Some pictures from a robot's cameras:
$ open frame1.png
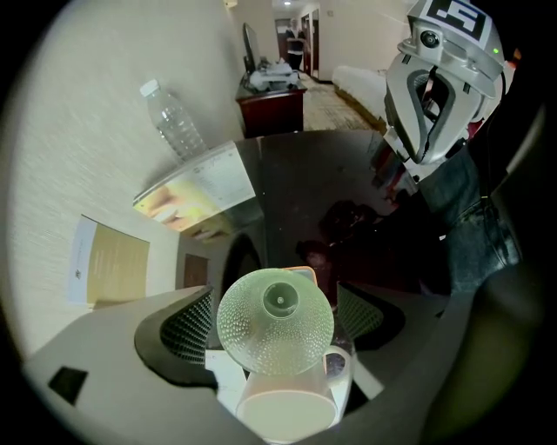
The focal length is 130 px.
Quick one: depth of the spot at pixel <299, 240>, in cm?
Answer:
About 20.5 cm
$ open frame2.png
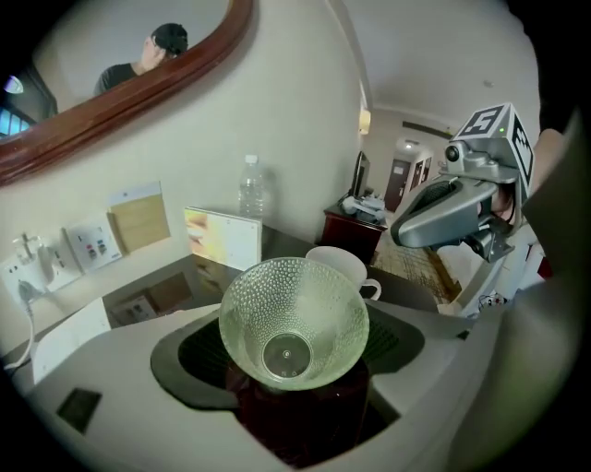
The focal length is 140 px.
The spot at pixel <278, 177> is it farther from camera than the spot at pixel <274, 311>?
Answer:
Yes
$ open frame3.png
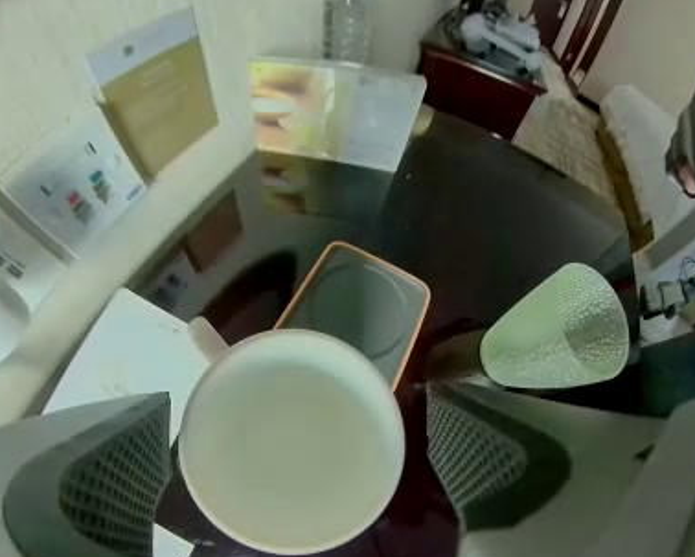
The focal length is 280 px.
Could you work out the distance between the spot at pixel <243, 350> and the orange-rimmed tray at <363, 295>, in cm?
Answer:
About 12.7 cm
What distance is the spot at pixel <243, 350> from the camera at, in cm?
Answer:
About 11.1 cm
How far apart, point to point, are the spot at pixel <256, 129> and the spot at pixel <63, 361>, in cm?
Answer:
About 31.3 cm
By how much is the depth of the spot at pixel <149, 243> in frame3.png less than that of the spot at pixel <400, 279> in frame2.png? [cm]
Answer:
5.6 cm
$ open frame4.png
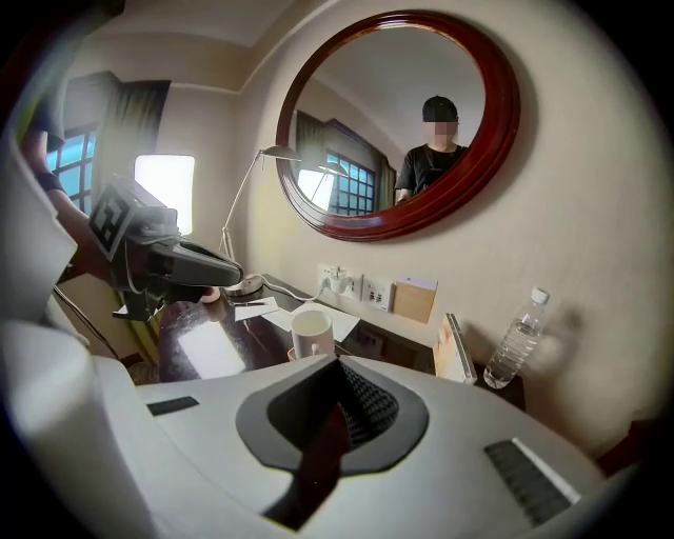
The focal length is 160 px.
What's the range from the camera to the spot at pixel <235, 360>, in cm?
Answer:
About 31.0 cm
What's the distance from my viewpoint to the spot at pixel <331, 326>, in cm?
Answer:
About 29.2 cm
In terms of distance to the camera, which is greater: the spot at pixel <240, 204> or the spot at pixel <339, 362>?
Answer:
The spot at pixel <240, 204>
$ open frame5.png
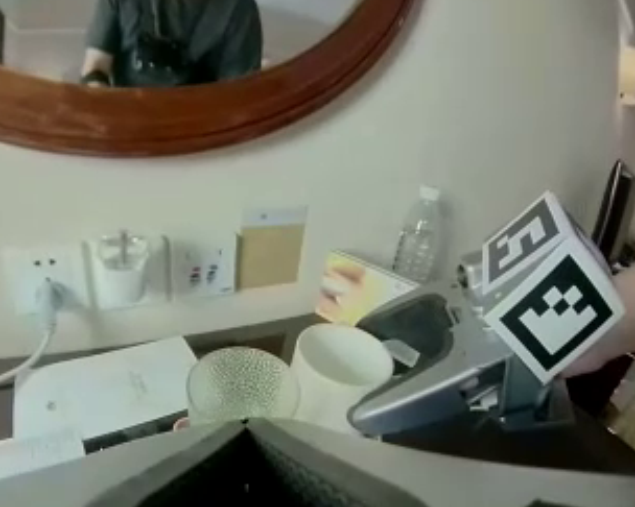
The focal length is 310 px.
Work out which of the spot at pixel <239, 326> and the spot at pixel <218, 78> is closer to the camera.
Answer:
The spot at pixel <218, 78>
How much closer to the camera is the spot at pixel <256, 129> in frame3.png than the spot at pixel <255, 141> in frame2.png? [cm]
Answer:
7.3 cm
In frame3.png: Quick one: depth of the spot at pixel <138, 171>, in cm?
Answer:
About 18.1 cm
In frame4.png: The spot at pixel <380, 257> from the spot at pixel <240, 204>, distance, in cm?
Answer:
About 111.4 cm
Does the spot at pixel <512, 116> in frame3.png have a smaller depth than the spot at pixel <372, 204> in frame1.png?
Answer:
No
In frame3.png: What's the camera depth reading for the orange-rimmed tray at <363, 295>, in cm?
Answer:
About 22.4 cm
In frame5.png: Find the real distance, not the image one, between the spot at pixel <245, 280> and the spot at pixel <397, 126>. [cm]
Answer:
About 34.0 cm
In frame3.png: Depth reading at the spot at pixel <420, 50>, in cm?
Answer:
About 83.6 cm
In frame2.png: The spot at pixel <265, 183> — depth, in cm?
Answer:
About 45.0 cm
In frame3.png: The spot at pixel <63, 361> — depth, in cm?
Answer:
About 16.6 cm
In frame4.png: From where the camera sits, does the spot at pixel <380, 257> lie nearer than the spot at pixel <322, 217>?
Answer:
Yes
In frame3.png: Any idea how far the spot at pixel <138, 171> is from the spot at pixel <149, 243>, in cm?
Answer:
About 7.5 cm
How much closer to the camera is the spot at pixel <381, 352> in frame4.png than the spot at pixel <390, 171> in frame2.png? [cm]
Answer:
274.9 cm
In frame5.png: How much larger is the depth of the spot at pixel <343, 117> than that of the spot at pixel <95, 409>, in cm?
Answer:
About 19.0 cm
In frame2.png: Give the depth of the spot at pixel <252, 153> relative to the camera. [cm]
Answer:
About 36.2 cm
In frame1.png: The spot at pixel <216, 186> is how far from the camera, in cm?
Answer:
About 18.4 cm
